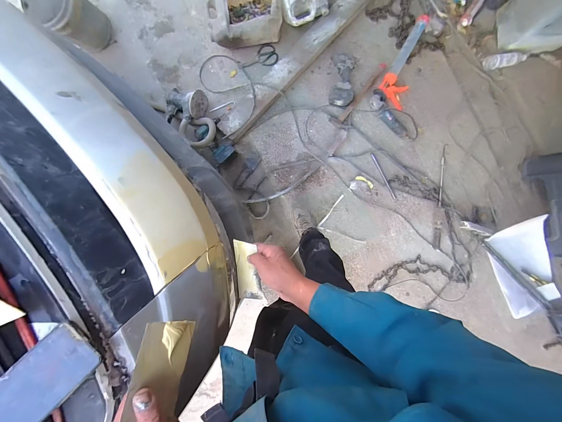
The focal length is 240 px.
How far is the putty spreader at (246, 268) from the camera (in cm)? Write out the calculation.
Opposite edges: (245, 242), (252, 298)
True span across the line of sight ≈ 12.8 cm
Apparent span = √((252 − 245)² + (298 − 242)²) = 56 px
Distance from the camera = focal length × true span ÷ apparent span = 240 × 12.8 ÷ 56 = 54.9 cm
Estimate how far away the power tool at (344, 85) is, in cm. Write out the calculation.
Opposite edges: (346, 54), (340, 107)
True span across the line of sight ≈ 29.0 cm
Apparent span = √((346 − 340)² + (107 − 54)²) = 53 px
Distance from the camera = focal length × true span ÷ apparent span = 240 × 29.0 ÷ 53 = 131.3 cm
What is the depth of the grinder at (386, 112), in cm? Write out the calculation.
Opposite edges: (373, 90), (402, 137)
True span across the line of sight ≈ 30.1 cm
Apparent span = √((402 − 373)² + (137 − 90)²) = 55 px
Distance from the camera = focal length × true span ÷ apparent span = 240 × 30.1 ÷ 55 = 131.3 cm
